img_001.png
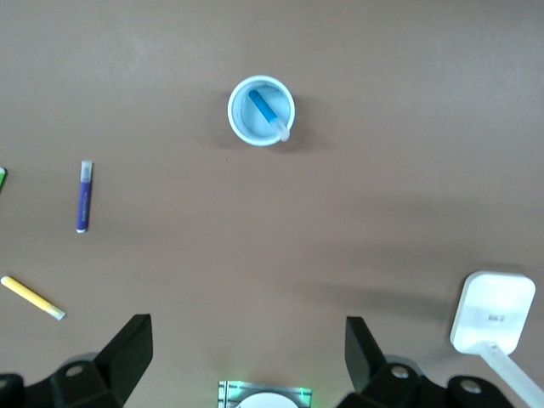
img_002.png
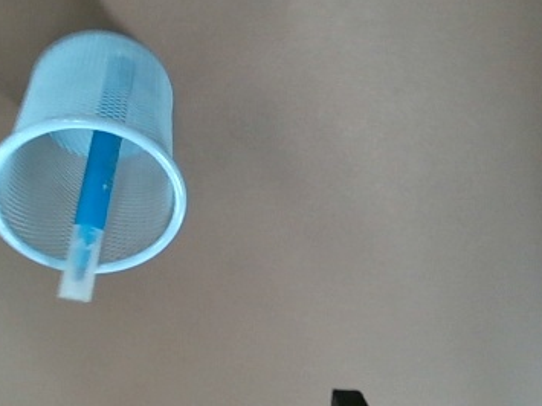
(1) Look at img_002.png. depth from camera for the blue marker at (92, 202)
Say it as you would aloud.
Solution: Two hundred sixty-six millimetres.
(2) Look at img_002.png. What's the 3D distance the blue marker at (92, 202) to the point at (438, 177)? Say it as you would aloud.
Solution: Two hundred thirty-four millimetres.
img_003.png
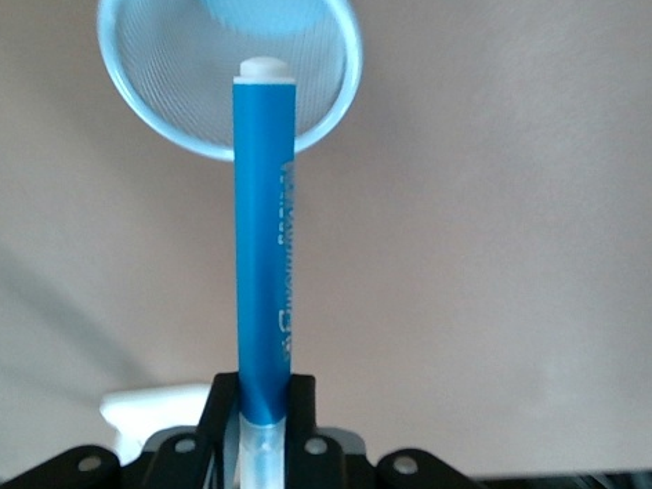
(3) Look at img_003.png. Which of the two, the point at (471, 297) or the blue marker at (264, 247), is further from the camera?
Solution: The point at (471, 297).
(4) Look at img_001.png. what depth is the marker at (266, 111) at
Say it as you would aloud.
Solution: Four hundred eighty-one millimetres.
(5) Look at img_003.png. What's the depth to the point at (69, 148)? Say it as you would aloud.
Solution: Three hundred thirty-two millimetres.
